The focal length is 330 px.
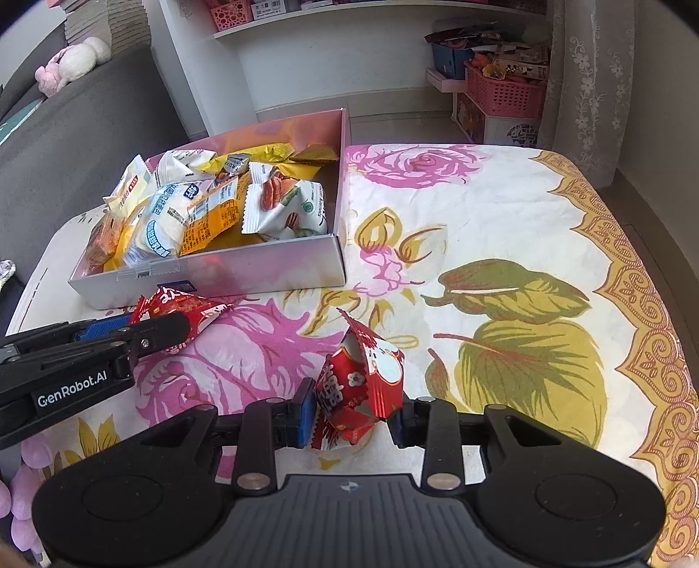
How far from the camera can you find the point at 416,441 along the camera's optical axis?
0.318ft

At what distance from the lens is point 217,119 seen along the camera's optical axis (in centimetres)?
68.6

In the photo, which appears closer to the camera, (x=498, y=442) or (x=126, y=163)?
(x=498, y=442)

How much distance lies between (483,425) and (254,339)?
0.16 meters

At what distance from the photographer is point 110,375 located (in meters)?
0.10

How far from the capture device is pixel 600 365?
0.530ft

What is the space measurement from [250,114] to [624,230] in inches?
47.21

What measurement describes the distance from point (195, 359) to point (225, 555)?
18.8 cm

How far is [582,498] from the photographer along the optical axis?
4.2 centimetres

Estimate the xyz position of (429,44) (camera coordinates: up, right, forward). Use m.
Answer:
(0.890, 0.261, 0.797)

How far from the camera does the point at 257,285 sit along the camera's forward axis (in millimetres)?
216

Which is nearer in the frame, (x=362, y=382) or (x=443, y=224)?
(x=362, y=382)

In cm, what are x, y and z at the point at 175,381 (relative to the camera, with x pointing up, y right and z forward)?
(-4.9, -12.0, 19.4)

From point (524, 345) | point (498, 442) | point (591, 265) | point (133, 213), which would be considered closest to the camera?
point (498, 442)

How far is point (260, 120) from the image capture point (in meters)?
1.02

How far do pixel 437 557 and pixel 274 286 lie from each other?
0.20m

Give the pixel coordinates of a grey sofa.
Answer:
(66, 153)

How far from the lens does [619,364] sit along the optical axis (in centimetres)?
15.9
